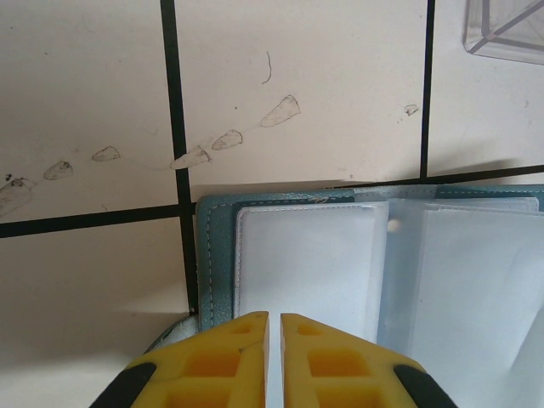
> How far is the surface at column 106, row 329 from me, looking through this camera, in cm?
10.4 cm.
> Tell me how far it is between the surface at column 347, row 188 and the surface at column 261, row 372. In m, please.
0.081 m.
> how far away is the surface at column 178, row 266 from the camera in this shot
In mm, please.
109 mm.
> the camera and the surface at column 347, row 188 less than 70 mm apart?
No.
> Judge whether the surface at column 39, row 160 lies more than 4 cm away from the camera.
Yes.
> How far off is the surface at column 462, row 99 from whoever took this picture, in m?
0.144 m.
